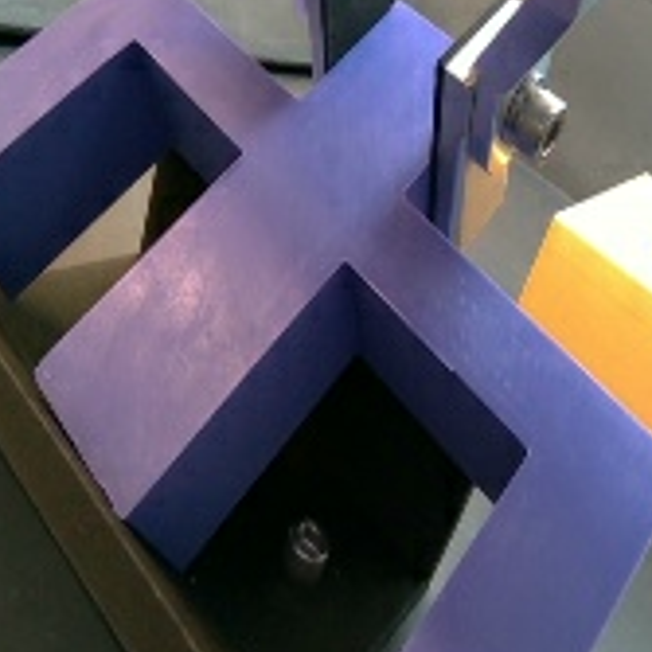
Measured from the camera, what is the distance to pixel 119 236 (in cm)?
22.0

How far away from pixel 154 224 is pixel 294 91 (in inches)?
9.68

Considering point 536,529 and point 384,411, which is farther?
point 384,411

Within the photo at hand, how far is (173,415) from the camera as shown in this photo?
4.26 inches

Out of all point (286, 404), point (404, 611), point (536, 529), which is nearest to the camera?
point (536, 529)

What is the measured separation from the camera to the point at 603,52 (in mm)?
488

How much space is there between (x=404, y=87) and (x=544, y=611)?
8.3 centimetres

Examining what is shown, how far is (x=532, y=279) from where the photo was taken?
0.819 feet

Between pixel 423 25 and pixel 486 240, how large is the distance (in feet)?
0.786

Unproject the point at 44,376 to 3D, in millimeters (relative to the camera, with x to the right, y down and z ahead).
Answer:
(-51, 7, 114)

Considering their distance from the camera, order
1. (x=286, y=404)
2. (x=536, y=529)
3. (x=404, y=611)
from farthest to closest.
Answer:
(x=404, y=611) → (x=286, y=404) → (x=536, y=529)

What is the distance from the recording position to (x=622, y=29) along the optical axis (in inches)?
18.82

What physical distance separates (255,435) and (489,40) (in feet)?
0.234

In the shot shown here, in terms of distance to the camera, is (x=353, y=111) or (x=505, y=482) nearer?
(x=505, y=482)

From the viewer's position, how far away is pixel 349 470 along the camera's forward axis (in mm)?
163

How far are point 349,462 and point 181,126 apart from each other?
0.078 meters

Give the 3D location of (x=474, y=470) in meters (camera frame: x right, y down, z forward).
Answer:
(0.029, 0.021, 0.120)

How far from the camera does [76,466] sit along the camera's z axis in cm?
9.8

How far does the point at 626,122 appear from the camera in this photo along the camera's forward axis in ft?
1.585

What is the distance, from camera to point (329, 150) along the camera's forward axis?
0.127 m

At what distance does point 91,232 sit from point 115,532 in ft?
0.464

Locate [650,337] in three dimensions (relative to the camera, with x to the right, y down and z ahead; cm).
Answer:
(12.4, 0.3, 22.5)

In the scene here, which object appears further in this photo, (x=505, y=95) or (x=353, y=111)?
(x=353, y=111)
